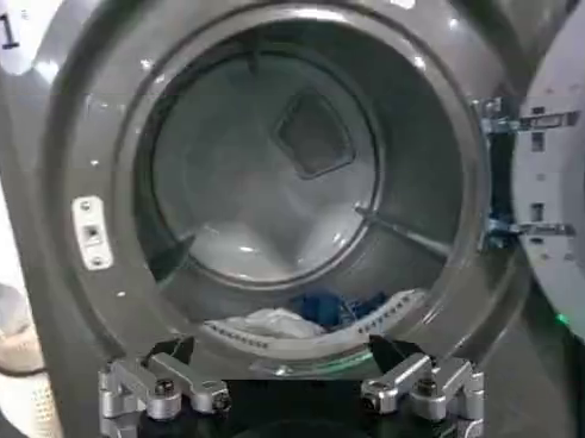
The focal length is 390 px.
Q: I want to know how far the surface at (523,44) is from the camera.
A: The surface at (523,44) appears at a camera distance of 212 millimetres.
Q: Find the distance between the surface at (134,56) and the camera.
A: Measured from the camera, the surface at (134,56) is 206 millimetres away.
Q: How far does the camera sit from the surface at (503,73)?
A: The camera is separated from the surface at (503,73) by 218 millimetres.
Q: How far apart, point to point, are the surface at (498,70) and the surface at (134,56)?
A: In the real scene, the surface at (498,70) and the surface at (134,56) are separated by 195 millimetres, point to point.
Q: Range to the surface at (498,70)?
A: The distance from the camera to the surface at (498,70) is 218 millimetres.
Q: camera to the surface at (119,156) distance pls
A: The estimated depth of the surface at (119,156) from the camera is 212 millimetres.
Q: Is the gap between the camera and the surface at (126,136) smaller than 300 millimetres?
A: yes
